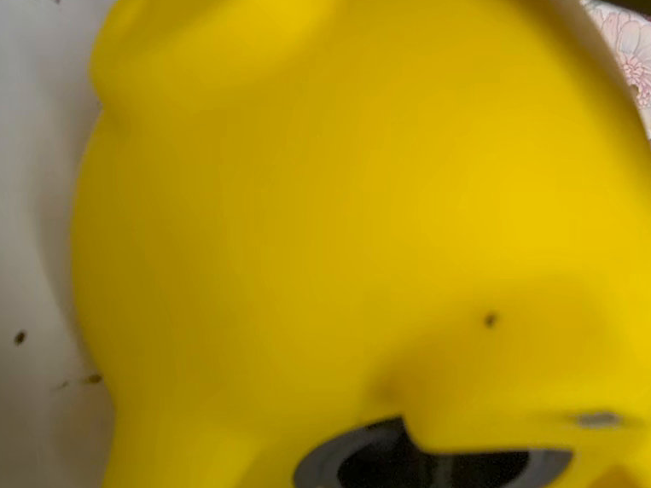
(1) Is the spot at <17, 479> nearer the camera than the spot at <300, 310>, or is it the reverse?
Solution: spot at <300, 310>
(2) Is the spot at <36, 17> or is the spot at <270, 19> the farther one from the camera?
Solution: spot at <36, 17>
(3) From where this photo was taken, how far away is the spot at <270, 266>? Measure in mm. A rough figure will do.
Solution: 68
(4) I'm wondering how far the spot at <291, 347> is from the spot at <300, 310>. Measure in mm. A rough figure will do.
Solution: 4
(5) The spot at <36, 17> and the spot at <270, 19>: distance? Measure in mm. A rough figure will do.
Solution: 76
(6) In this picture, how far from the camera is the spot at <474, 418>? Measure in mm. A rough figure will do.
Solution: 70
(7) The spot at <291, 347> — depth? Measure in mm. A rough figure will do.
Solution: 70
